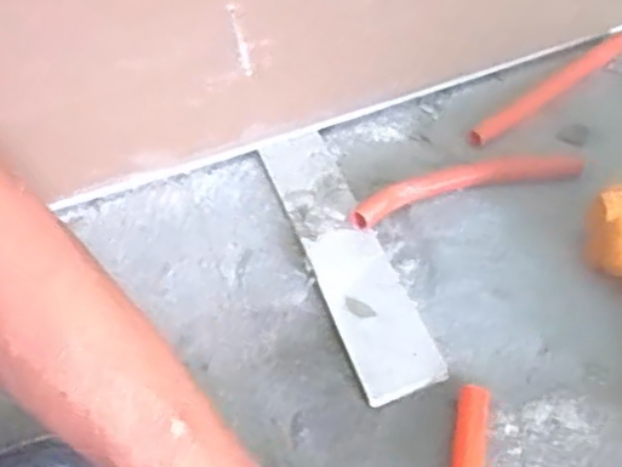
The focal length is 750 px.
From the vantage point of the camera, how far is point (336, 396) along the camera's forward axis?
54.9 centimetres

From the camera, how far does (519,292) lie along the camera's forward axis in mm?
590

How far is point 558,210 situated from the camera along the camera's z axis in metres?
0.659

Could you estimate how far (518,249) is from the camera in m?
0.627

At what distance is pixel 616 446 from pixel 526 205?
24.0 centimetres

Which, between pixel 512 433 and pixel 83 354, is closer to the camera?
pixel 83 354

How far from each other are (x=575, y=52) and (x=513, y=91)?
3.10 inches

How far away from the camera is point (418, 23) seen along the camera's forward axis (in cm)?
74.0

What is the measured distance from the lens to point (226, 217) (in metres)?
0.695

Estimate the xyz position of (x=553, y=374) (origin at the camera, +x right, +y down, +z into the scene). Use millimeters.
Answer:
(177, 103, 541)

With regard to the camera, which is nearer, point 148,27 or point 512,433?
point 512,433

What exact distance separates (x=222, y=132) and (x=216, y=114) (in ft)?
0.059

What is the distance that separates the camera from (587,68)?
77.9cm

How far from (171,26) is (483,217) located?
1.064 feet

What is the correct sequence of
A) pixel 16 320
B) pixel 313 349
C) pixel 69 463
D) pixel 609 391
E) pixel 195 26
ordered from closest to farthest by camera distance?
pixel 16 320
pixel 69 463
pixel 609 391
pixel 313 349
pixel 195 26

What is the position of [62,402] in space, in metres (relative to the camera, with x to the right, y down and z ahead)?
(-0.106, 0.072, 0.329)

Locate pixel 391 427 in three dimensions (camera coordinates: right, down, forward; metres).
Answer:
(0.056, 0.136, 0.525)

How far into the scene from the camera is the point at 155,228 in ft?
2.308

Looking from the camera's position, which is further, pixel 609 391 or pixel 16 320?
pixel 609 391

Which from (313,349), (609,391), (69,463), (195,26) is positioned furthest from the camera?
(195,26)

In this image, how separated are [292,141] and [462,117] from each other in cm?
17.7

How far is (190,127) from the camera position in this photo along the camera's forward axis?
0.703 m

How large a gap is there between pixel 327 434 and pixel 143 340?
0.221 m
